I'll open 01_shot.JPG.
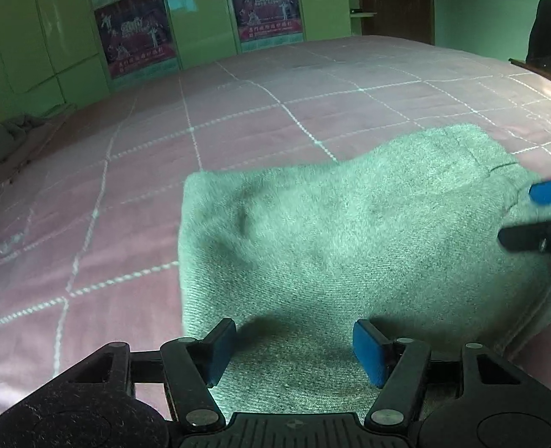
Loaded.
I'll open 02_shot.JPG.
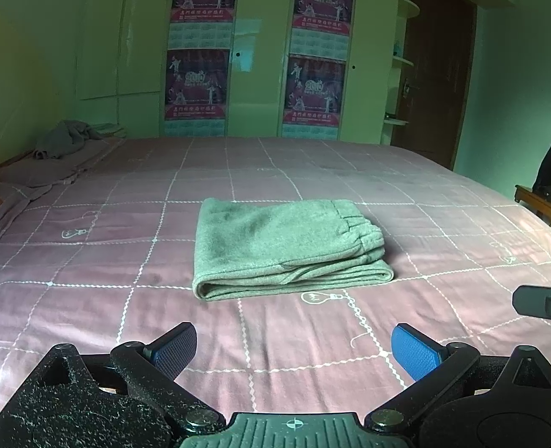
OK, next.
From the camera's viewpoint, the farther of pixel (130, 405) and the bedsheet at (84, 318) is the bedsheet at (84, 318).
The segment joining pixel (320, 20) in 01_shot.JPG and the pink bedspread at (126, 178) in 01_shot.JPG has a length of 185 cm.
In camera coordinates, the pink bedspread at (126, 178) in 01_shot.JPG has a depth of 44 cm.
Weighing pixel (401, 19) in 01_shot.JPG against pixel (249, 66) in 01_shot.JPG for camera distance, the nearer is pixel (249, 66) in 01_shot.JPG.
